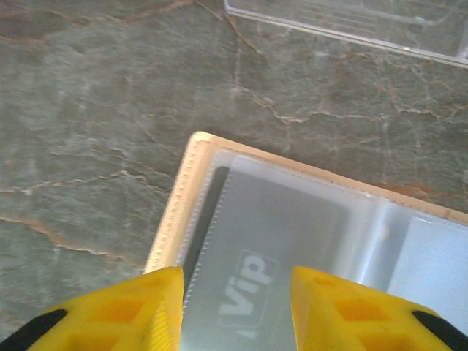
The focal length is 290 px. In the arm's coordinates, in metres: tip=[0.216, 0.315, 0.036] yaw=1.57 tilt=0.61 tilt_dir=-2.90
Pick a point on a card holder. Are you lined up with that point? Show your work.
Card holder: pixel (191, 191)
Where the gripper would land, going straight down: (245, 270)
Gap right in the image: about -0.023 m
Gap up in the image: about 0.031 m
Image right, in the arm's axes = (cos(yaw), sin(yaw)) = (cos(1.57), sin(1.57)) = (0.001, 1.000)
Image up, in the arm's axes = (-sin(yaw), cos(yaw)) = (-1.000, 0.001)
Move = gap right * image right + gap up * image up = -0.023 * (0.001, 1.000) + 0.031 * (-1.000, 0.001) = (-0.031, -0.023) m
Target = tip + move = (0.216, 0.315) + (-0.031, -0.023) = (0.185, 0.292) m
Distance to move = sqrt((-0.031)^2 + (-0.023)^2) = 0.039 m
Lined up (within 0.02 m)? 0.039 >= 0.02, so no
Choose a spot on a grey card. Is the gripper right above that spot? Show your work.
Grey card: pixel (274, 245)
Where the gripper would land, going straight down: (245, 270)
Gap right in the image: about 0.011 m
Gap up in the image: about 0.010 m
Image right, in the arm's axes = (cos(yaw), sin(yaw)) = (cos(1.57), sin(1.57)) = (0.001, 1.000)
Image up, in the arm's axes = (-sin(yaw), cos(yaw)) = (-1.000, 0.001)
Move = gap right * image right + gap up * image up = 0.011 * (0.001, 1.000) + 0.010 * (-1.000, 0.001) = (-0.010, 0.011) m
Target = tip + move = (0.216, 0.315) + (-0.010, 0.011) = (0.206, 0.326) m
Distance to move = sqrt((-0.010)^2 + 0.011^2) = 0.015 m
Lined up (within 0.02 m)? 0.015 < 0.02, so yes
